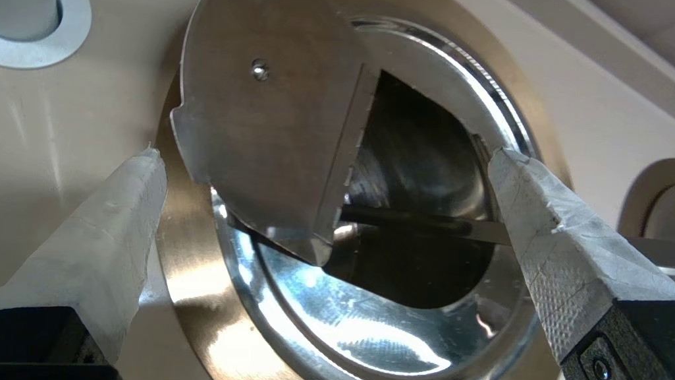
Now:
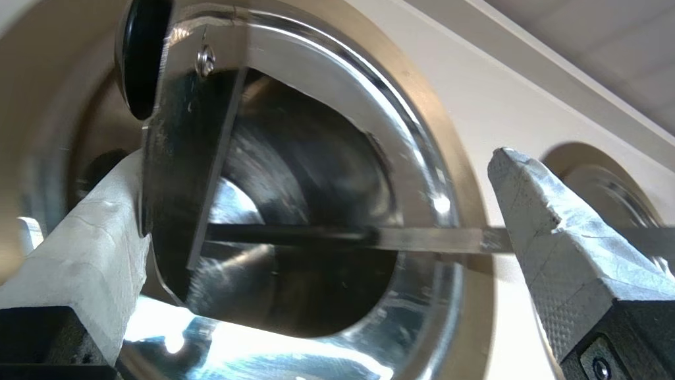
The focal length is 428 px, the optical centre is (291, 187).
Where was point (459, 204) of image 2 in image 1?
hidden
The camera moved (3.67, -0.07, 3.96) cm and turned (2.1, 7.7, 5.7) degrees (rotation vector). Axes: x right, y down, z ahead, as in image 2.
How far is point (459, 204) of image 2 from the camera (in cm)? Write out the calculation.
Same point in image 1: hidden, so can't triangulate
Estimated depth ≈ 29.0 cm
